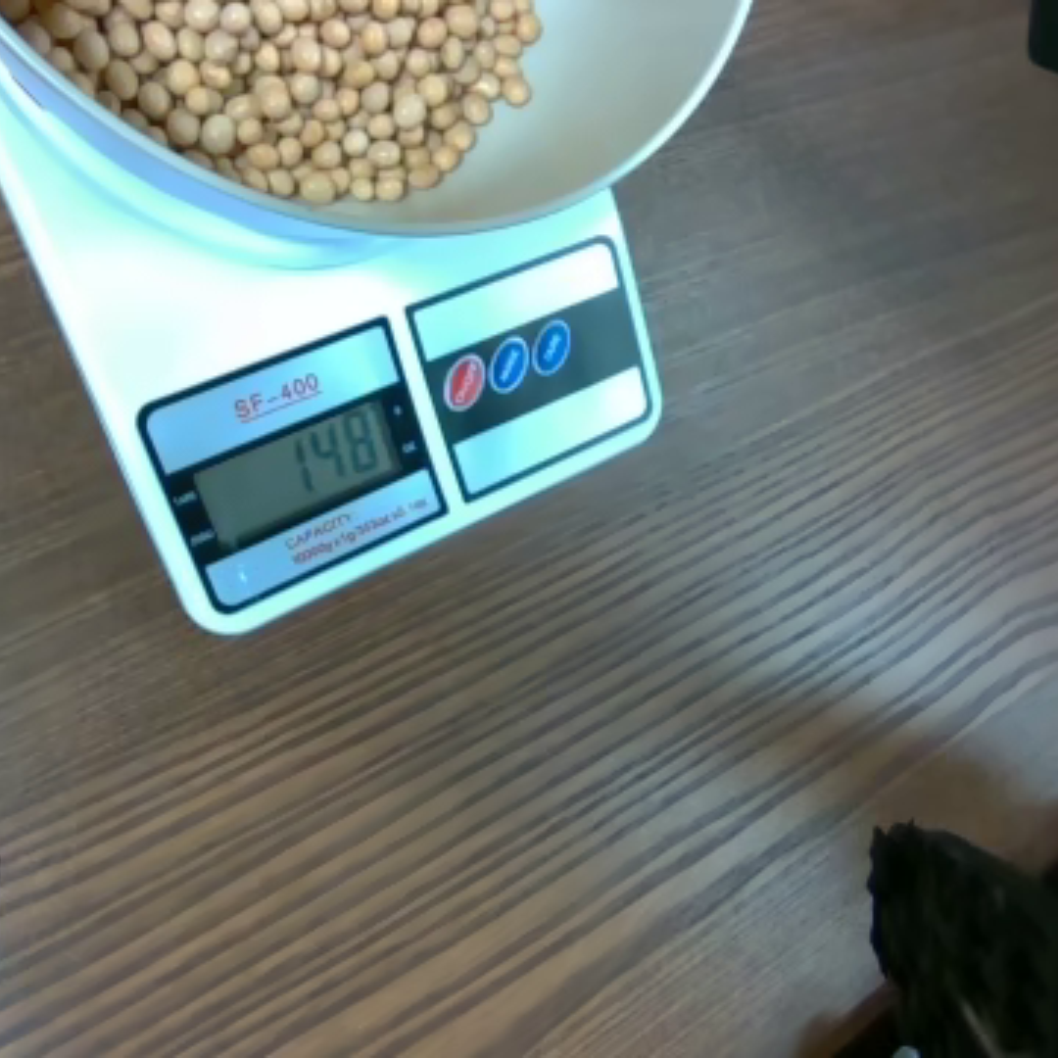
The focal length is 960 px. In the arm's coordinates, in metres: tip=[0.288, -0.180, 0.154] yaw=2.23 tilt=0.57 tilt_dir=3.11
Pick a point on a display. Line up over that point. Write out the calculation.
Display: at (280, 483)
Spot straight below the gripper: (204, 639)
Error right in the picture ≈ 0.015 m
Error up in the picture ≈ 0.041 m
Picture right, in the arm's axes = (cos(yaw), sin(yaw)) = (cos(2.23), sin(2.23)) = (-0.612, 0.790)
Picture up, in the arm's axes = (-sin(yaw), cos(yaw)) = (-0.790, -0.612)
Move = error right × picture right + error up × picture up = 0.015 × (-0.612, 0.790) + 0.041 × (-0.790, -0.612) = (-0.042, -0.013) m
Goal = tip + move = (0.288, -0.180) + (-0.042, -0.013) = (0.246, -0.193) m
Distance to move = √((-0.042)² + (-0.013)²) = 0.044 m
Already lined up (within 0.02 m)? 0.044 ≥ 0.02, so no
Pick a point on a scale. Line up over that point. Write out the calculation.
Scale: at (357, 386)
Spot straight below the gripper: (204, 639)
Error right in the picture ≈ 0.034 m
Error up in the picture ≈ 0.066 m
Picture right, in the arm's axes = (cos(yaw), sin(yaw)) = (cos(2.23), sin(2.23)) = (-0.612, 0.790)
Picture up, in the arm's axes = (-sin(yaw), cos(yaw)) = (-0.790, -0.612)
Move = error right × picture right + error up × picture up = 0.034 × (-0.612, 0.790) + 0.066 × (-0.790, -0.612) = (-0.073, -0.014) m
Goal = tip + move = (0.288, -0.180) + (-0.073, -0.014) = (0.215, -0.194) m
Distance to move = √((-0.073)² + (-0.014)²) = 0.074 m
Already lined up (within 0.02 m)? 0.074 ≥ 0.02, so no
